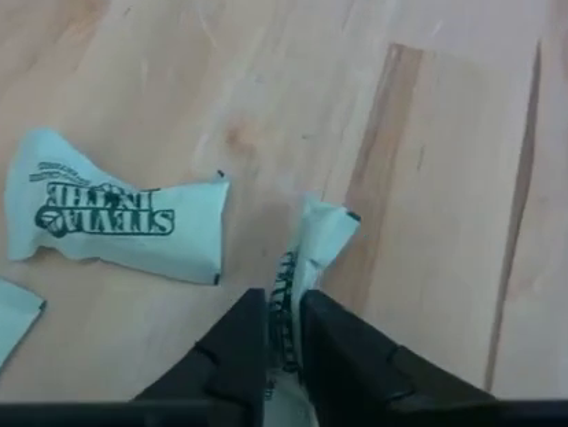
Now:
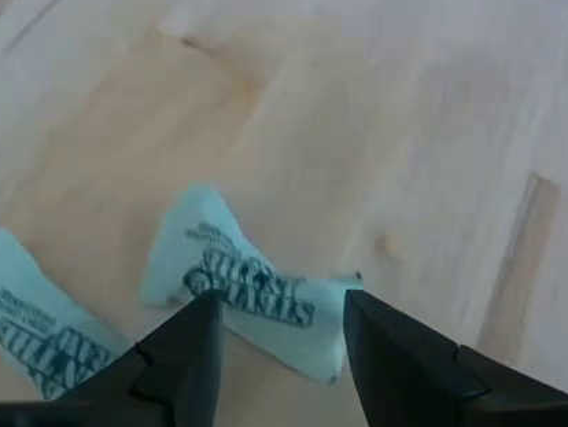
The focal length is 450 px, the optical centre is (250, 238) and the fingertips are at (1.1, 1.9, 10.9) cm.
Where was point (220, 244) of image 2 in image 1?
[63, 177]
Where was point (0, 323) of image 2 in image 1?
out of view
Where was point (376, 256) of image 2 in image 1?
[230, 150]
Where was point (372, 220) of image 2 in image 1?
[223, 117]
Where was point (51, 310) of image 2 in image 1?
out of view
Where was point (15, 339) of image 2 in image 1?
out of view
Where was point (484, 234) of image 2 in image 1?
[344, 109]
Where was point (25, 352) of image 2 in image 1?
out of view
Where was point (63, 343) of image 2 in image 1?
out of view
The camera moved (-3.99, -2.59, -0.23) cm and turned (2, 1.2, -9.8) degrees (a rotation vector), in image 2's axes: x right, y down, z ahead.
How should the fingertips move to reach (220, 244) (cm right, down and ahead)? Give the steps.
In image 1: (63, 177)
Lens distortion: small
Without the rotation = (63, 177) rotated by (-2, -1.2, 9.8) degrees = (65, 161)
Parallax in x = 65 − 220 = -155 px
Pixels from centre = 65 − 250 = -185 px
Depth = (focal length × move right − pixels from centre × move ahead) / parallax = (450 × (-3.99) − (-185) × (-0.23)) / (-155) = (-1795.5 − 42.55) / (-155) = -1838.05 / (-155) = 11.9 cm
Right of the camera = (x − centre x) × depth / focal length = (220 − 250) × 11.9 / 450 = -0.8 cm
Down from the camera = (y − centre y) × depth / focal length = (244 − 238) × 11.9 / 450 = 0.2 cm
Offset = (right, down, depth) − fingertips = (-0.8, 0.2, 11.9) − (1.1, 1.9, 10.9) = (-1.9, -1.7, 1.0) cm
If I closed now, would that point be between the fingertips? no
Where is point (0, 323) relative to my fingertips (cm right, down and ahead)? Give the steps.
In image 1: out of view, so can't triangulate
Depth ≈ 9.9 cm
Right of the camera = (x − centre x) × depth / focal length = (0 − 250) × 9.9 / 450 = -5.5 cm
Down from the camera = (y − centre y) × depth / focal length = (323 − 238) × 9.9 / 450 = 1.9 cm
Offset = (right, down, depth) − fingertips = (-5.5, 1.9, 9.9) − (1.1, 1.9, 10.9) = (-6.6, 0.0, -1.0) cm
If I closed now, would that point be between the fingertips? no
